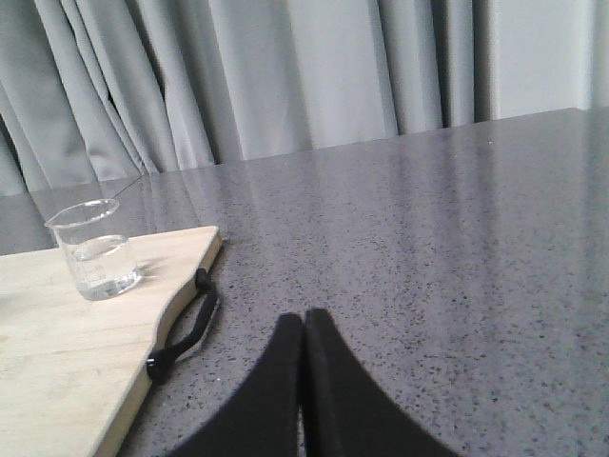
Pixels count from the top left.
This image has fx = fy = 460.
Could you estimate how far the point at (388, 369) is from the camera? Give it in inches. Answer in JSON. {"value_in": 9.4}
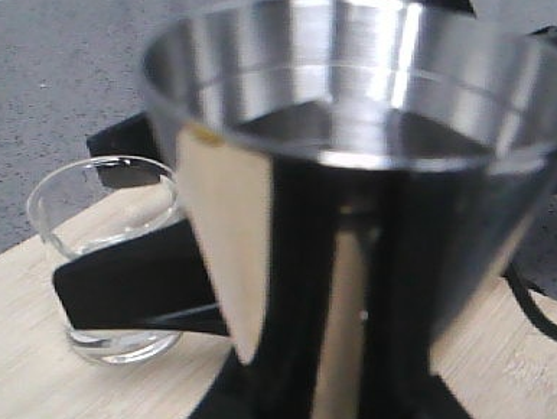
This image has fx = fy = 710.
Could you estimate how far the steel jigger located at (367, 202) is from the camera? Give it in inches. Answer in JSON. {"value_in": 2.3}
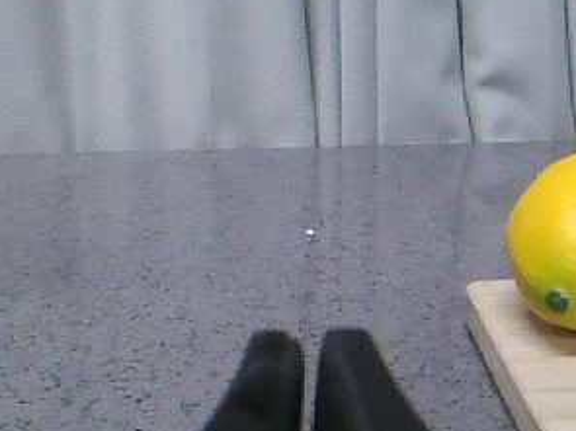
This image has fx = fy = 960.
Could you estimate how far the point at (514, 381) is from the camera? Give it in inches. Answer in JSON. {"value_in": 13.7}
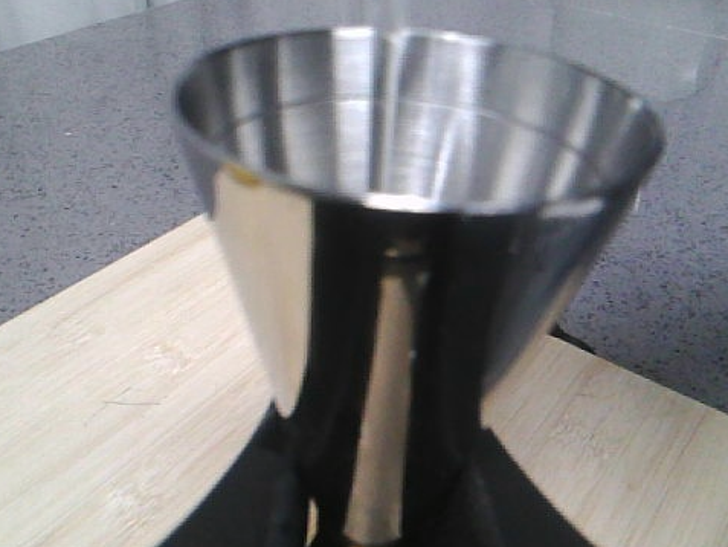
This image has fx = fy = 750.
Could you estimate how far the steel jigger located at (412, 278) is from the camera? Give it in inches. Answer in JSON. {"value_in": 2.4}
